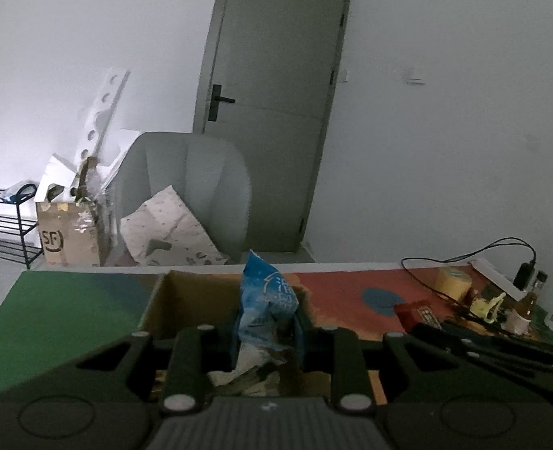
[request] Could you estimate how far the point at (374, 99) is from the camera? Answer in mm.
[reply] 1510 mm
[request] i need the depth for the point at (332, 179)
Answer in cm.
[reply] 194.3 cm
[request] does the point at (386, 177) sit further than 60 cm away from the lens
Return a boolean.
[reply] true
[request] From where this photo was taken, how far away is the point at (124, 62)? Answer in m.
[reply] 1.463 m
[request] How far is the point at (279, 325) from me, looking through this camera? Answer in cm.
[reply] 14.0 cm
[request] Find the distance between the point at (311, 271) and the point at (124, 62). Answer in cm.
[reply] 170.9 cm
